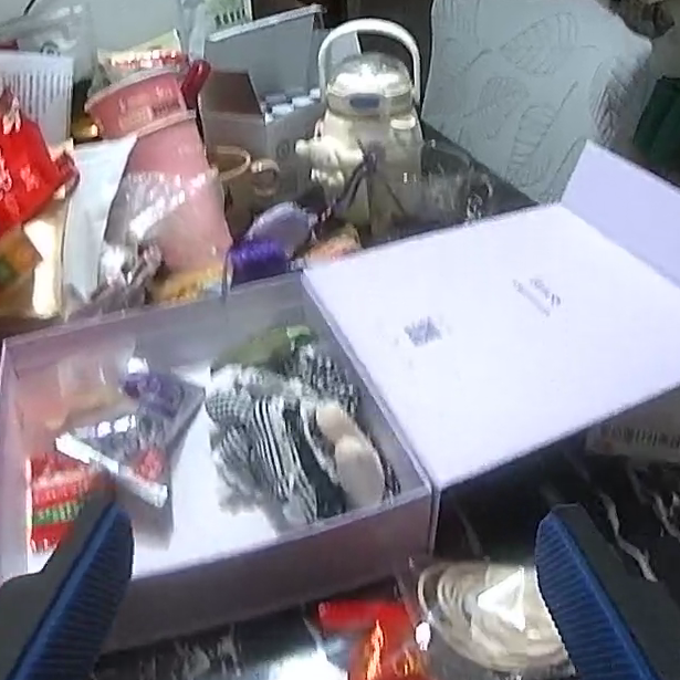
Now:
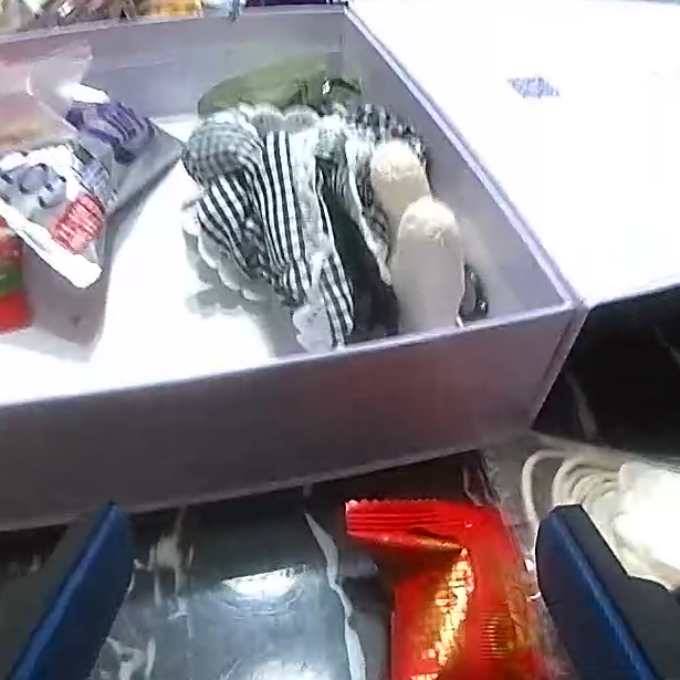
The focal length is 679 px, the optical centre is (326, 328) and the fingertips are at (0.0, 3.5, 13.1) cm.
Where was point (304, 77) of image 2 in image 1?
[277, 344]
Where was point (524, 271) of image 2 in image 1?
[409, 469]
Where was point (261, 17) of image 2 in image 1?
[243, 292]
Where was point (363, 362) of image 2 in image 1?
[322, 535]
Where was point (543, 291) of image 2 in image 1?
[418, 481]
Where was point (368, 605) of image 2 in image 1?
[341, 664]
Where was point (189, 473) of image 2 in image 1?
[233, 603]
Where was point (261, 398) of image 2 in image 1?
[270, 558]
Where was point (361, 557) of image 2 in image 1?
[336, 638]
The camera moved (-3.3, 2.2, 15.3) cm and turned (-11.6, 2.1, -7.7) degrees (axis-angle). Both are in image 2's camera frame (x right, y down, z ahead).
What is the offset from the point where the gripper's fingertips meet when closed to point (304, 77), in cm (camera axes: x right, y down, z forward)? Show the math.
In image 1: (277, 344)
Lens distortion: too large to triangulate
Depth: about 26.6 cm
Right of the camera: about -0.9 cm
Down from the camera: about -10.3 cm
From the fingertips = (right, down, depth) - fingertips = (-0.9, -10.3, 26.6) - (0.0, 3.5, 13.1) = (-0.9, -13.8, 13.5) cm
Between the fingers? no
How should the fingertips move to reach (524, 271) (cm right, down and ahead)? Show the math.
In image 1: (409, 469)
Lens distortion: small
With the camera's turn undone = (409, 469) rotated by (11.6, -2.1, 7.7) degrees = (372, 338)
Shift in x = 372 - 524 = -152 px
Pixels from centre = 372 - 326 = 46 px
Depth = (focal length * move right - pixels from centre * move ahead) / shift = (679 * (-3.3) - 46 * 15.3) / (-152) = (-2240.7 - 703.8) / (-152) = -2944.5 / (-152) = 19.4 cm
Right of the camera: about 5.8 cm
Down from the camera: about -1.7 cm
From the fingertips = (right, down, depth) - fingertips = (5.8, -1.7, 19.4) - (0.0, 3.5, 13.1) = (5.8, -5.2, 6.3) cm
Between the fingers? no
